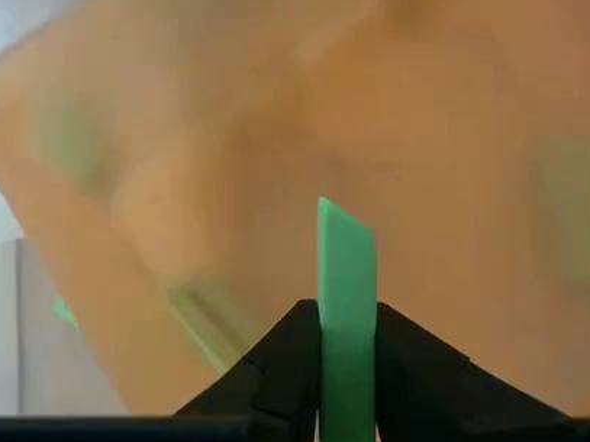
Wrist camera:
**What depth does the camera see the green block at x=348, y=320 at? Answer in a sentence.**
In camera coordinates, the green block at x=348, y=320 has a depth of 3.5 in.

**depth from camera for the spot at x=409, y=310
Answer in a sentence.**
The z-distance from the camera to the spot at x=409, y=310 is 6.8 in.

**From where this photo was taken, how far away is the spot at x=163, y=97? Answer in a sentence.**
The range from the camera to the spot at x=163, y=97 is 9.0 in.

**Report the depth value at the spot at x=531, y=93. Answer in a sentence.**
Looking through the camera, the spot at x=531, y=93 is about 7.7 in away.

**Quick one: depth of the spot at x=280, y=103? Answer in a sentence.**
The estimated depth of the spot at x=280, y=103 from the camera is 8.5 in.

**Estimate the true distance between the spot at x=280, y=103 and the spot at x=96, y=67. Answer in a sentence.**
The distance of the spot at x=280, y=103 from the spot at x=96, y=67 is about 4.0 in.

